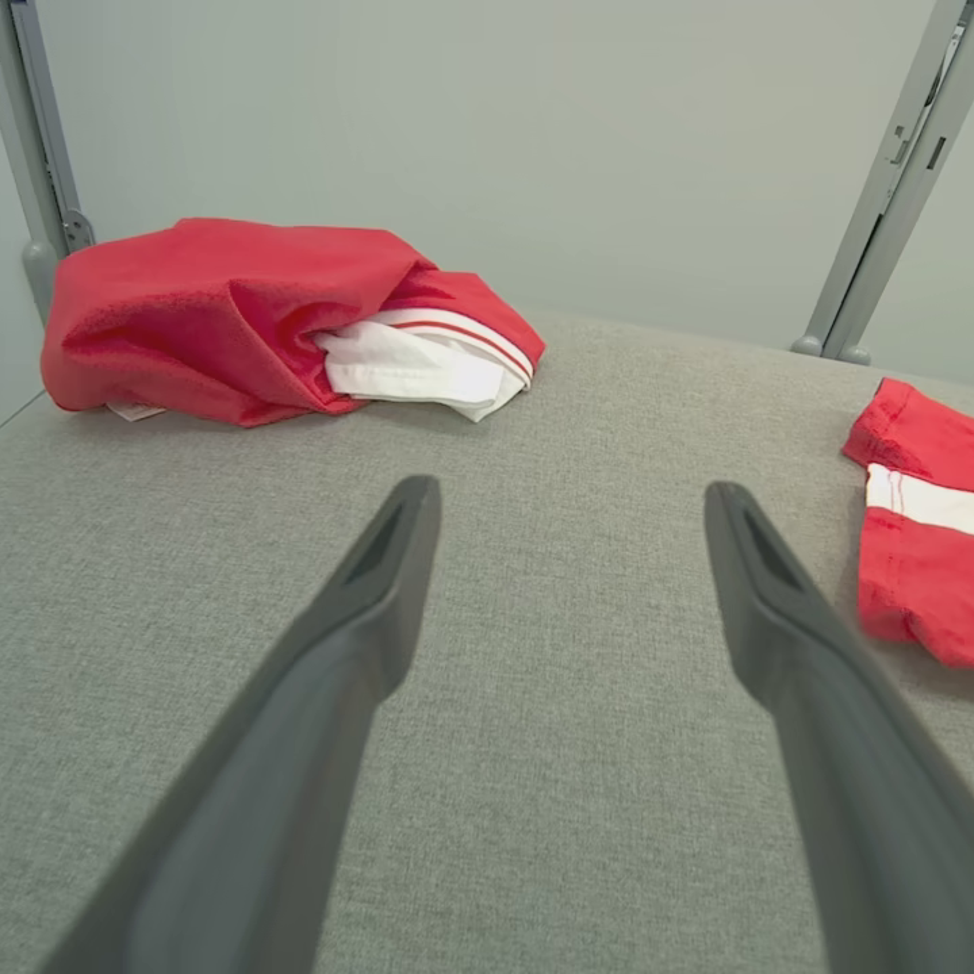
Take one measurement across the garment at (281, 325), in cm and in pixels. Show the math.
Actual size: about 25.0 cm
Endpoints: (50, 310), (542, 343)
Size in pixels = sqrt((542 - 50)^2 + (343 - 310)^2) = 493 px
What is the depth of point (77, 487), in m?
0.299
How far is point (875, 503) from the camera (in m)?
0.320
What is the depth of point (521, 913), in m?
0.198
